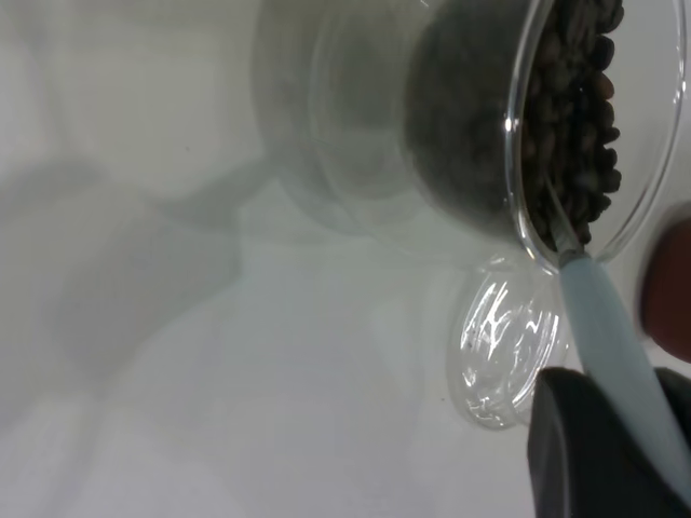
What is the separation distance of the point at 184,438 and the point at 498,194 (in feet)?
0.385

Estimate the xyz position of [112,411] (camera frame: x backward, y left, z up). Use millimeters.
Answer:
(-182, 66, -40)

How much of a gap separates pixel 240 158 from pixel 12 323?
7.4 centimetres

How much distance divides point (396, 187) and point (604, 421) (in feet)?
0.503

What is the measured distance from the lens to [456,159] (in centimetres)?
17.1

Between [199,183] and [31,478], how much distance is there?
88 millimetres

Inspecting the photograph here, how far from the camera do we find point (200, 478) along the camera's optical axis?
208mm

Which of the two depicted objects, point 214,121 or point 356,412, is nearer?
point 214,121

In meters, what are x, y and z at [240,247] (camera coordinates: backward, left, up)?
(-0.198, 0.034, 0.006)

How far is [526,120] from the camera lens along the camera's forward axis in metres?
0.164

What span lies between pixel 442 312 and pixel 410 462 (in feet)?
0.217

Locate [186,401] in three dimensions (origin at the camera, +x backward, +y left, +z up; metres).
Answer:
(-0.198, 0.050, -0.040)

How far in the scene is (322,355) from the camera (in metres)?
0.232

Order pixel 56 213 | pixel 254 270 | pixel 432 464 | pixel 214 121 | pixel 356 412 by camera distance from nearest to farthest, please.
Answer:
pixel 56 213
pixel 214 121
pixel 254 270
pixel 356 412
pixel 432 464

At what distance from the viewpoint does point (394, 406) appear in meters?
0.266

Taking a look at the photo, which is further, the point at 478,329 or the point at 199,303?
the point at 478,329

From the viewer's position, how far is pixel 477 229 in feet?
0.593

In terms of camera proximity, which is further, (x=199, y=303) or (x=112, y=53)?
(x=199, y=303)

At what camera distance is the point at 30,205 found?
0.512ft

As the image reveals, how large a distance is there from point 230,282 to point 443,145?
75 millimetres

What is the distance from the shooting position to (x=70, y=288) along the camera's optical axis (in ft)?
0.547

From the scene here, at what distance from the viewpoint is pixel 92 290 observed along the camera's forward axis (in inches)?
6.72

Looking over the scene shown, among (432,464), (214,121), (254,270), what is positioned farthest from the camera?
(432,464)
